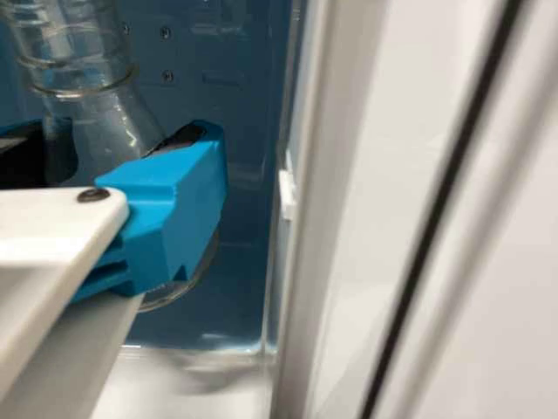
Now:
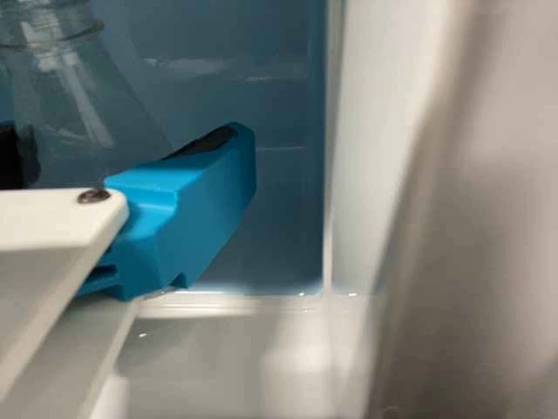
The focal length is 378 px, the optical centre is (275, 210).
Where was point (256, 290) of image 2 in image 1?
[216, 345]
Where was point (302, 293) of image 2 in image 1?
[246, 348]
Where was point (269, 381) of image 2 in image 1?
[222, 404]
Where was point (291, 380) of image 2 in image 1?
[236, 403]
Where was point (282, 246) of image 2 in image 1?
[235, 315]
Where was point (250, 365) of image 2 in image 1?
[210, 394]
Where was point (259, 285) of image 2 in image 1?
[218, 341]
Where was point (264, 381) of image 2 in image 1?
[219, 403]
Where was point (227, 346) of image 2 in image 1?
[195, 382]
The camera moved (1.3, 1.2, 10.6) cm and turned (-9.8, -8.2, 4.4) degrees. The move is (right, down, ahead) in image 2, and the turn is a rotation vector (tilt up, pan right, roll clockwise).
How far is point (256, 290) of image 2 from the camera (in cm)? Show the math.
Match in image 1: (216, 345)
Lens distortion: small
Without the rotation = (216, 345) rotated by (9.8, 8.2, -4.4) degrees = (280, 276)
Parallax in x = 280 - 256 = 24 px
Pixels from centre = 280 - 275 = 5 px
Depth = (focal length · move right - pixels from centre · move ahead) / parallax = (378 · 1.3 - 5 · 10.6) / 24 = (491.4 - 53) / 24 = 438.4 / 24 = 18.3 cm
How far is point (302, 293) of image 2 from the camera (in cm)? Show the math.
Match in image 1: (246, 348)
Lens distortion: small
Without the rotation = (246, 348) rotated by (9.8, 8.2, -4.4) degrees = (308, 278)
Parallax in y = 278 - 293 = -15 px
Pixels from centre = 278 - 210 = 68 px
Depth = (focal length · move down - pixels from centre · move ahead) / parallax = (378 · 1.2 - 68 · 10.6) / (-15) = (453.6 - 720.8) / (-15) = -267.2 / (-15) = 17.8 cm
